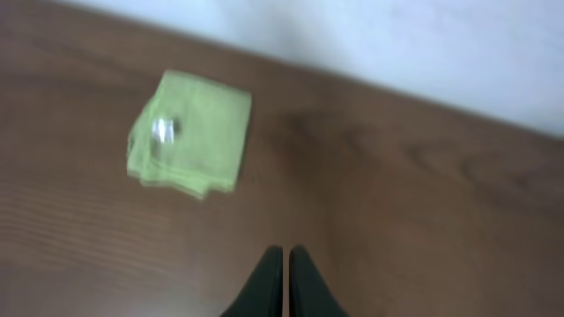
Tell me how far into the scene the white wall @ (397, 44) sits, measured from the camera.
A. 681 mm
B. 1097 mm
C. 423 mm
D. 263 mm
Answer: C.
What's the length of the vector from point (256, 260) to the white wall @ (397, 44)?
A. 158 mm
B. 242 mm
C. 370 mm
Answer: C.
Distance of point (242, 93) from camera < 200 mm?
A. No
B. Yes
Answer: A.
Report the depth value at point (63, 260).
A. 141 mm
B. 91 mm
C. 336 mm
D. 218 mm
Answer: C.
